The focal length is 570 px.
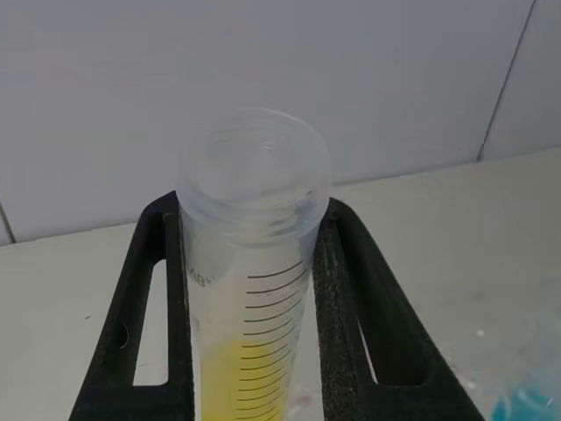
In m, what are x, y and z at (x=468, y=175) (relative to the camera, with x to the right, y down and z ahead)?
(0.159, -0.029, 0.515)

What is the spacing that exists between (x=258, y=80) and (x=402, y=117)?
0.13 m

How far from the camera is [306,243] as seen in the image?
0.12 metres

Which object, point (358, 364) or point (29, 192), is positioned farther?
point (29, 192)

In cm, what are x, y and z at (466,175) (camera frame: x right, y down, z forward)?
(15.8, -3.0, 51.5)

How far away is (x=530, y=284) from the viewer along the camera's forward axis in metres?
0.43

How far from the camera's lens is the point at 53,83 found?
1.162 ft

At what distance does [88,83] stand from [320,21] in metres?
0.16

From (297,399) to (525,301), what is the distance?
7.11 inches

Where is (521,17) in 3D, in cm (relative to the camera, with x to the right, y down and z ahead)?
(17.1, -13.9, 44.1)

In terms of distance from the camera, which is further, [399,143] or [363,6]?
[399,143]

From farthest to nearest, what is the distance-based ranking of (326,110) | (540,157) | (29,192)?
(540,157) → (326,110) → (29,192)

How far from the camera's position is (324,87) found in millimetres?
425

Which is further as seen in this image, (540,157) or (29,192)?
(540,157)

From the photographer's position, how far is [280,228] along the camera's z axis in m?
0.11

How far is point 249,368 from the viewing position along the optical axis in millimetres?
133

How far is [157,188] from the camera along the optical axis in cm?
43.8

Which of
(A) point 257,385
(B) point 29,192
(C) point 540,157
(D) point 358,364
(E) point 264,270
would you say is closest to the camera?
(D) point 358,364

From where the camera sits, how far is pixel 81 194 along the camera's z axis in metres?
0.42

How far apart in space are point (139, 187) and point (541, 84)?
0.33 metres

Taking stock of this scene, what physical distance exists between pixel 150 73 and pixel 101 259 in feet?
0.48

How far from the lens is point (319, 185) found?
4.40 inches

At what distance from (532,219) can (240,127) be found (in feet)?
1.35
